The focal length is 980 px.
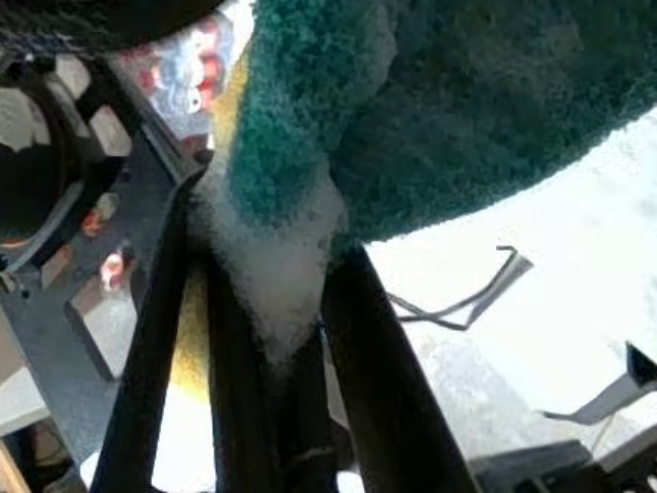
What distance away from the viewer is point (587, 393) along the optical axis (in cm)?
113.4

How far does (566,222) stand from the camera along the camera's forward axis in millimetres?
264

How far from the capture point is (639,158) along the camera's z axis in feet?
0.790

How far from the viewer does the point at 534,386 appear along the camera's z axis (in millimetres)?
1188

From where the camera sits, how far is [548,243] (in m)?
0.271

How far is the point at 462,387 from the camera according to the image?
4.209ft
